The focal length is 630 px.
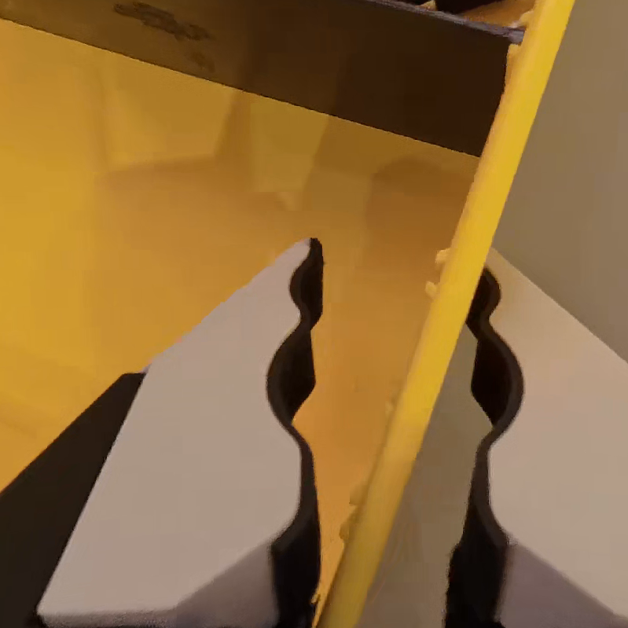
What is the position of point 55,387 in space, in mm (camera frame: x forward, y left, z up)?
(217, 81, -23)

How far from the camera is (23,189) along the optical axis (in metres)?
0.225

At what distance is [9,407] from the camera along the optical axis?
0.220 m

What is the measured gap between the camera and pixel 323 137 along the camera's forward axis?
19.6 cm

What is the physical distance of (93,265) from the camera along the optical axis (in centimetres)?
21.7

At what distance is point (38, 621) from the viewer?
0.066m

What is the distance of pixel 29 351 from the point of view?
8.70 inches

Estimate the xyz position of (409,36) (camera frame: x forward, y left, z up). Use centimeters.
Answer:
(12.4, -2.0, 5.6)

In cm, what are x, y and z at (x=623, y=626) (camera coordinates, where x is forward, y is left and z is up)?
(5.9, -3.1, -3.1)

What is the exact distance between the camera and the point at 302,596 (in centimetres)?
7.9

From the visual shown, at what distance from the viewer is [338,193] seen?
194mm

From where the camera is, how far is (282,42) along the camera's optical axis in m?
0.154
